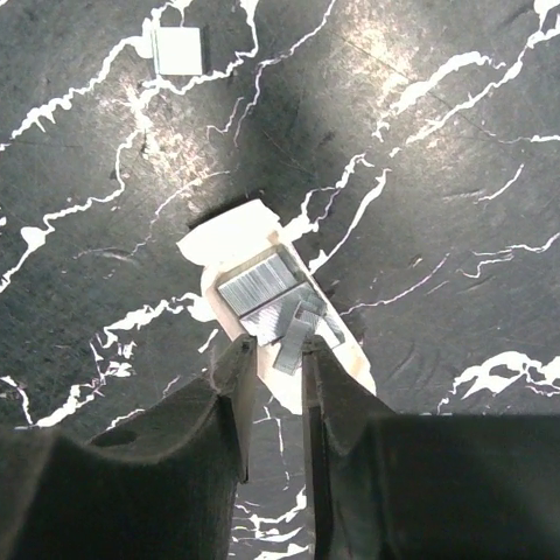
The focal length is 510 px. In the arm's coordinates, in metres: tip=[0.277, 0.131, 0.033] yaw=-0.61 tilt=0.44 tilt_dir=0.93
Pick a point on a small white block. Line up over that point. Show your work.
Small white block: at (176, 43)
Where the gripper would land: (277, 328)
Gap right in the picture ≈ -0.025 m
Gap up in the picture ≈ 0.080 m
Picture right, in the arm's axes = (cos(yaw), sin(yaw)) = (cos(-0.61), sin(-0.61)) = (0.820, -0.573)
Picture up, in the arm's axes = (-sin(yaw), cos(yaw)) = (0.573, 0.820)
Move = gap right × picture right + gap up × picture up = -0.025 × (0.820, -0.573) + 0.080 × (0.573, 0.820) = (0.025, 0.080) m
Goal = tip + move = (0.277, 0.131) + (0.025, 0.080) = (0.302, 0.211) m
Length of the move = √(0.025² + 0.080²) = 0.084 m
Already lined up (within 0.02 m)? 0.084 ≥ 0.02, so no
